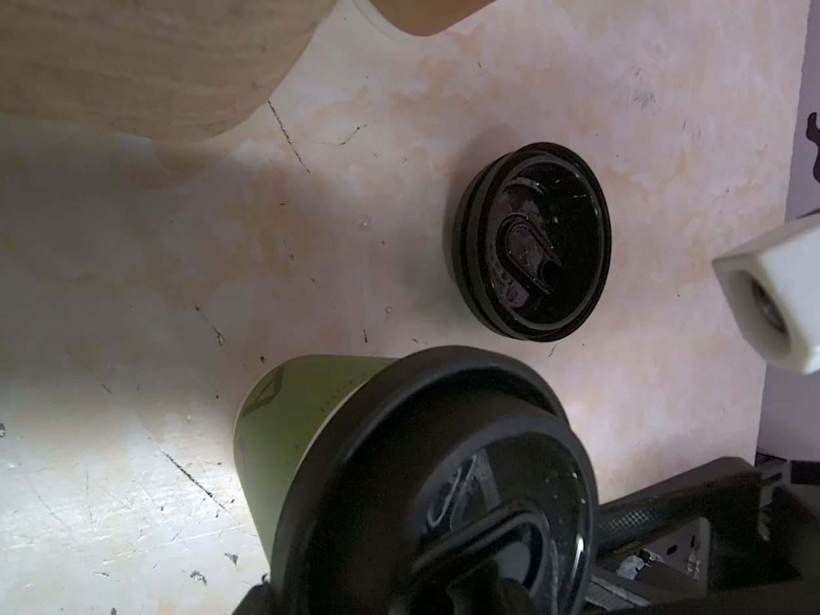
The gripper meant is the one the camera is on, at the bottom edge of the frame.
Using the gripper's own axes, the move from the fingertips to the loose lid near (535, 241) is 85mm right, 35mm up and 178mm forward.
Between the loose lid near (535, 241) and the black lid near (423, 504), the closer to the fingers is the black lid.
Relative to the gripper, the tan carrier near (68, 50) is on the left.
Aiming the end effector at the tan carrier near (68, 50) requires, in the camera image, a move up.
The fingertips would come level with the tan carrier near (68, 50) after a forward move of 32mm.
